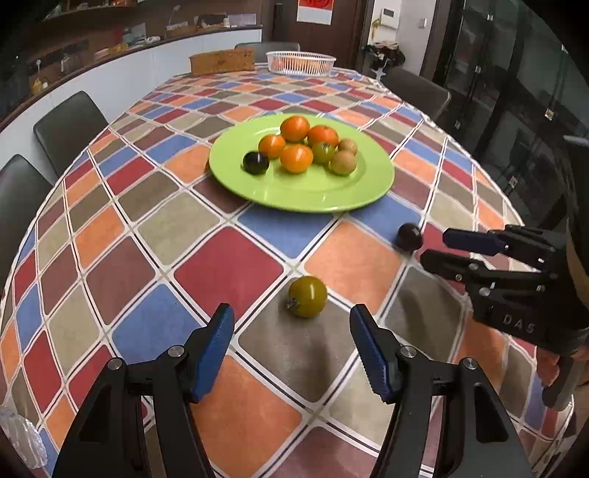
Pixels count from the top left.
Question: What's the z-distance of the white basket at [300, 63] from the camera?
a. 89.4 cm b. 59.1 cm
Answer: b

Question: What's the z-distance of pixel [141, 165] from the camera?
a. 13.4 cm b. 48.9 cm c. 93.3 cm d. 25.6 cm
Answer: d

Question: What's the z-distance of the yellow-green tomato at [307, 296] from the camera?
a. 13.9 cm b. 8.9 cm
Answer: a

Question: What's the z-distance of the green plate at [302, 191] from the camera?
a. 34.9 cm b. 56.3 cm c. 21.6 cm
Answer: c

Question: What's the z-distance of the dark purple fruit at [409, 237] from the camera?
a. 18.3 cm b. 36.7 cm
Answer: a

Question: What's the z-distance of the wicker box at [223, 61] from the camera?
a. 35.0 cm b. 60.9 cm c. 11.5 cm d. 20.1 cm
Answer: b

